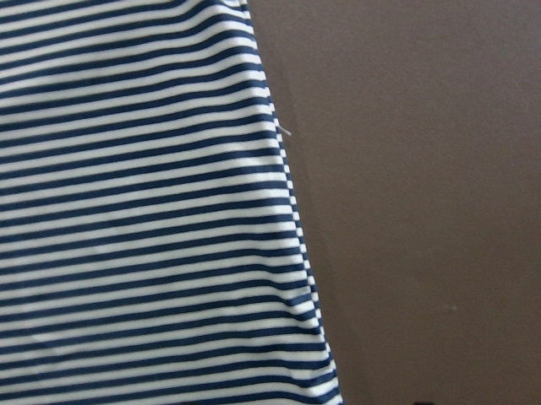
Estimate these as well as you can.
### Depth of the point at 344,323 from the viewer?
The z-distance from the camera to the point at 344,323 is 15.8 cm.

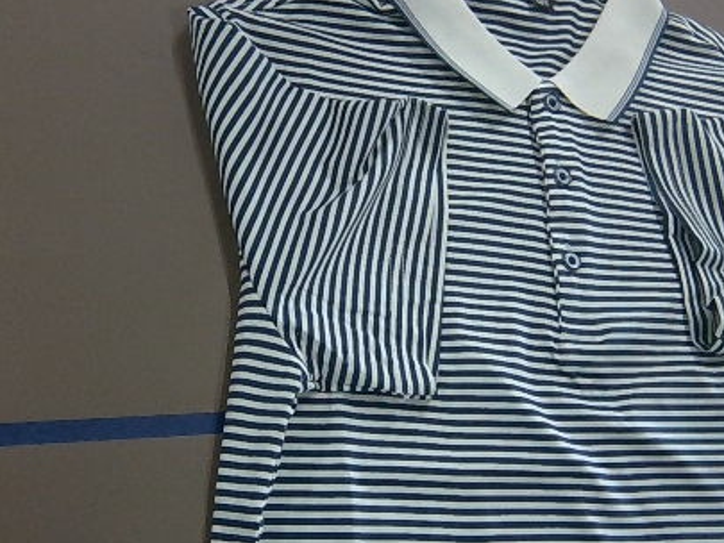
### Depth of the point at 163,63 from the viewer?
The z-distance from the camera to the point at 163,63 is 43.7 cm.

